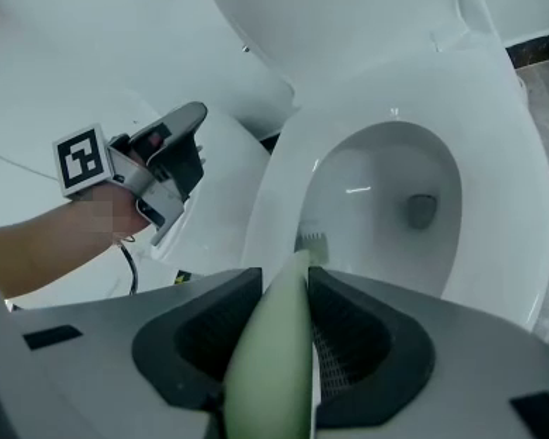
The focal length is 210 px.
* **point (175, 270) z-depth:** 137.4 cm
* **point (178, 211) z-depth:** 23.6 cm
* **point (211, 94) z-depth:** 92.8 cm
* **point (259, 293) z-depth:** 11.8 cm
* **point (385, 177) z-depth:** 38.5 cm
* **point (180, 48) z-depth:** 66.3 cm
